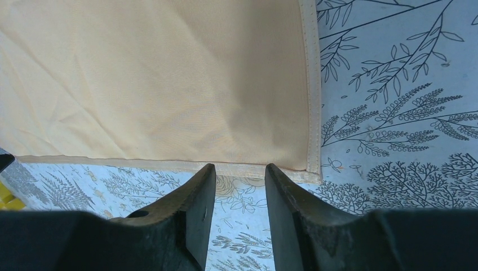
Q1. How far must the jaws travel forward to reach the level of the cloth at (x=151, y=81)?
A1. 7.0 cm

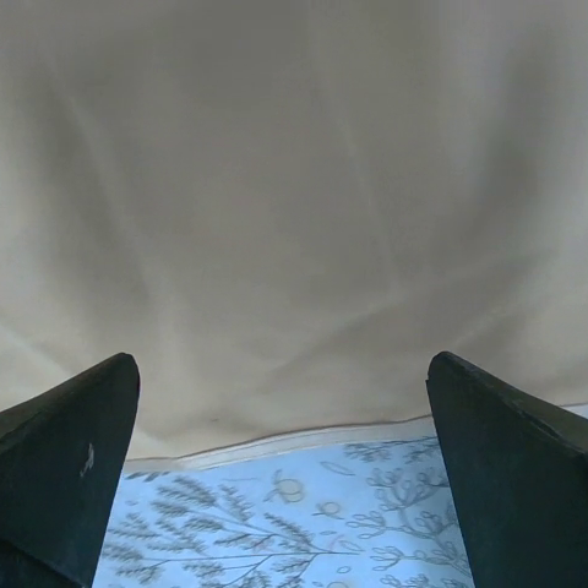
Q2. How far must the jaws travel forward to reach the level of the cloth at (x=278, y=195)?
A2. 3.9 cm

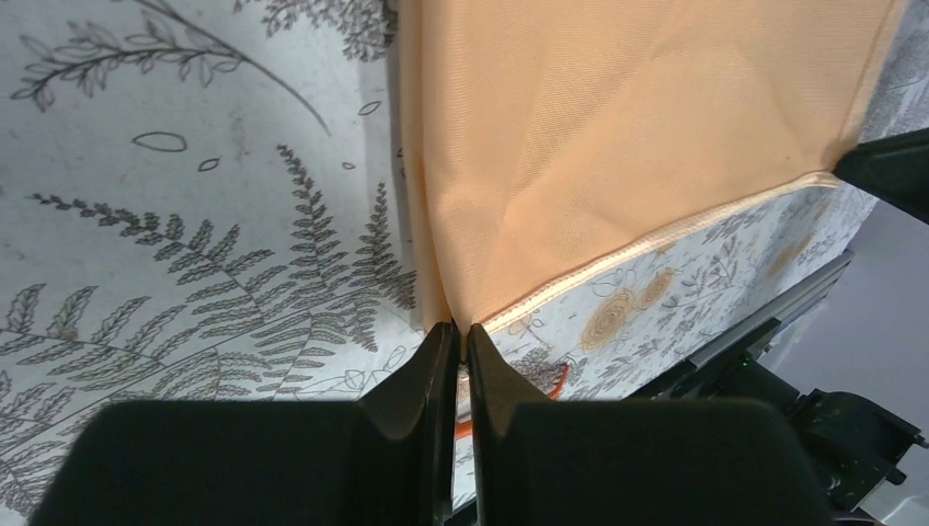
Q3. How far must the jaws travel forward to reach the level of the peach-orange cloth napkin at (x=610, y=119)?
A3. 6.1 cm

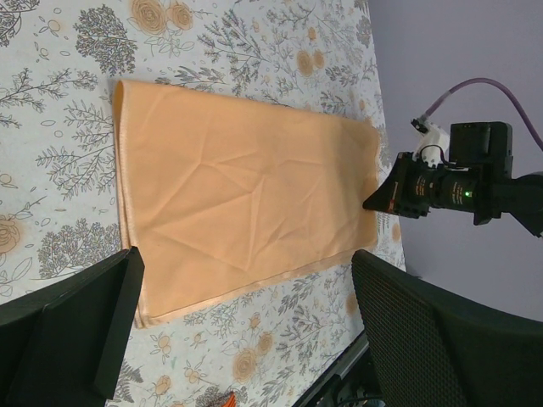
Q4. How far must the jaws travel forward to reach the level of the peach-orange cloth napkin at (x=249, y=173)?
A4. 24.8 cm

